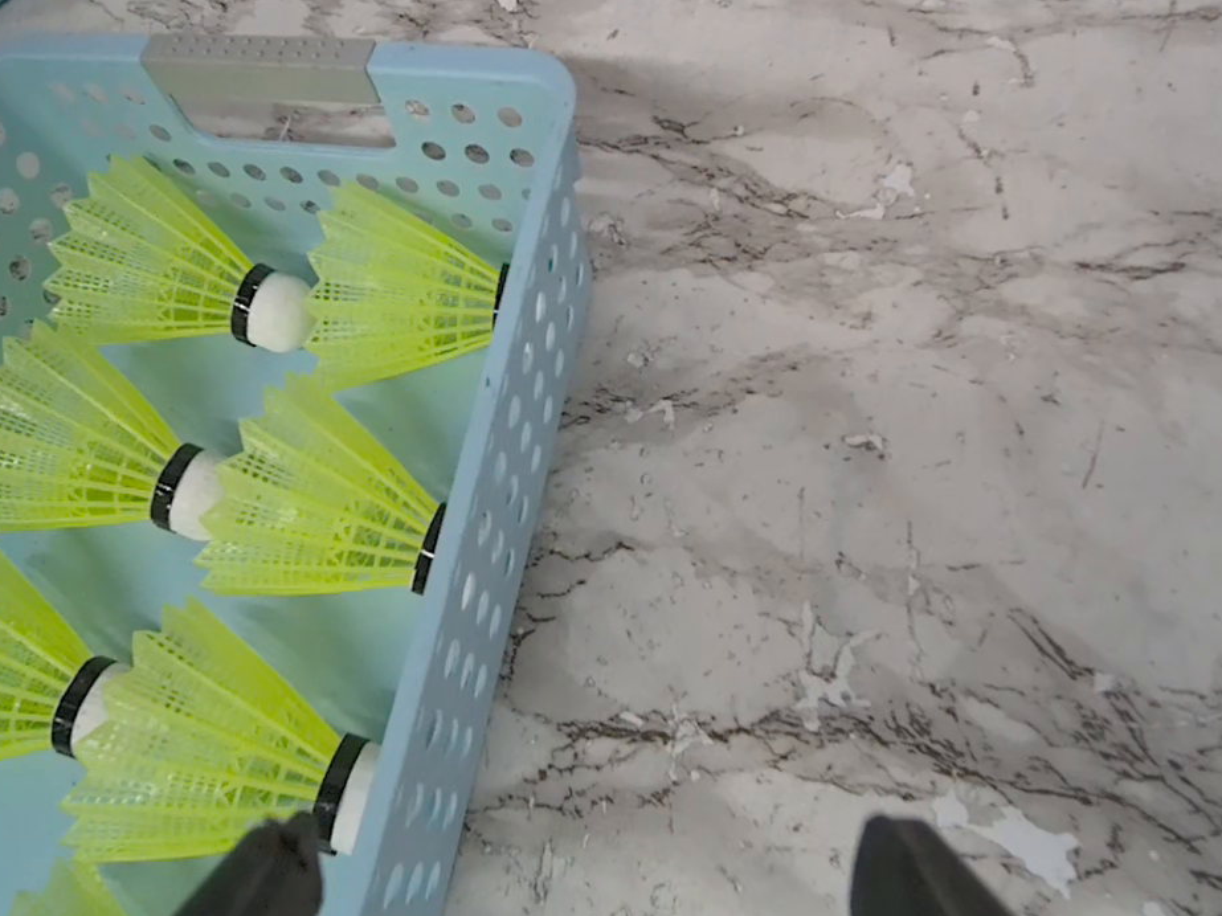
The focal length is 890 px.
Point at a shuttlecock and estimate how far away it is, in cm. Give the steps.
Location: (72, 454)
Endpoints: (79, 524), (88, 341)
Apparent size = √((88 − 79)² + (524 − 341)²) = 183 px
Physical size ≈ 5.3 cm
Depth = focal length × physical size ÷ apparent size = 890 × 5.3 ÷ 183 = 25.8 cm
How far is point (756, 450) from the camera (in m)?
0.271
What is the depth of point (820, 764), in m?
0.231
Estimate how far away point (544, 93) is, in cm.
23.8
